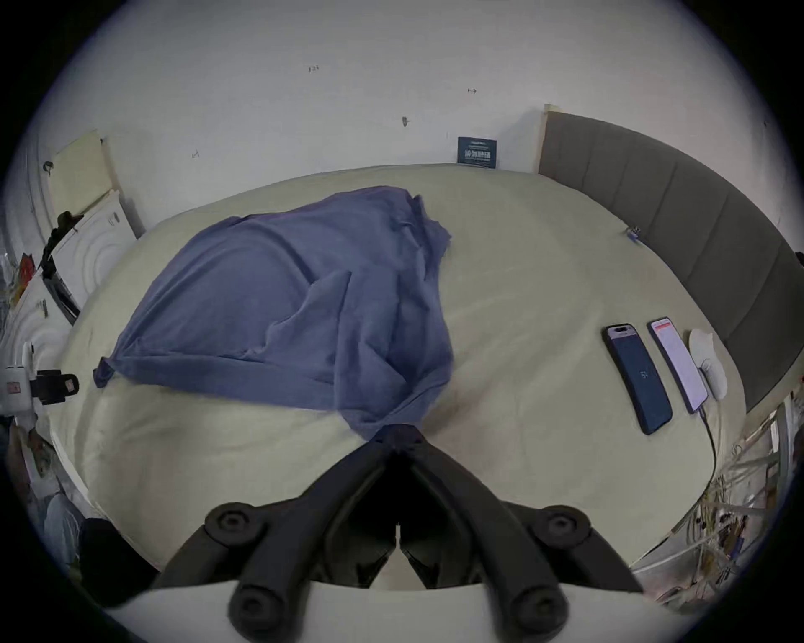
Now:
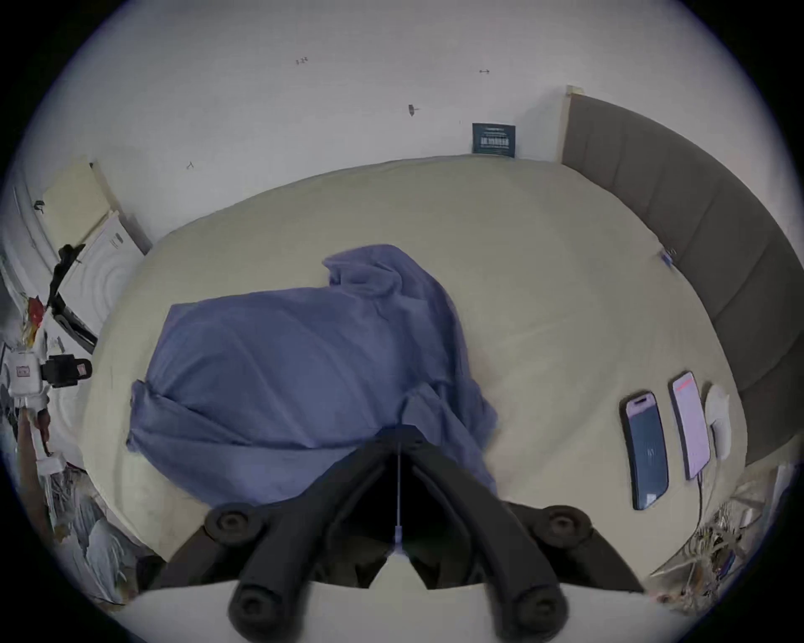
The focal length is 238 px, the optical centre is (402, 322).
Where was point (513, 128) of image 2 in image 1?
[494, 143]
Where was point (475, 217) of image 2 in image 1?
[455, 201]
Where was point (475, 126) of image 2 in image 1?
[460, 139]
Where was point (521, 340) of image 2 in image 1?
[498, 276]
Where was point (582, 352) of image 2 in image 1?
[557, 289]
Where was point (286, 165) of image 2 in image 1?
[285, 163]
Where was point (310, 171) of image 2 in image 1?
[307, 171]
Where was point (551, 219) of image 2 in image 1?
[523, 205]
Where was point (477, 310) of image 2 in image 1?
[457, 255]
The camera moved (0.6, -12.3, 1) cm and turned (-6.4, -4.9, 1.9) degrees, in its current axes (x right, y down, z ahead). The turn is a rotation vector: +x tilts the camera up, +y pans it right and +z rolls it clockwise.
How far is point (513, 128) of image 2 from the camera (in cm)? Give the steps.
In image 1: (494, 143)
Lens distortion: too large to triangulate
Depth: about 64.7 cm
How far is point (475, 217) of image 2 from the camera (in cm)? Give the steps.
In image 1: (455, 201)
Lens distortion: too large to triangulate
Depth: about 43.2 cm
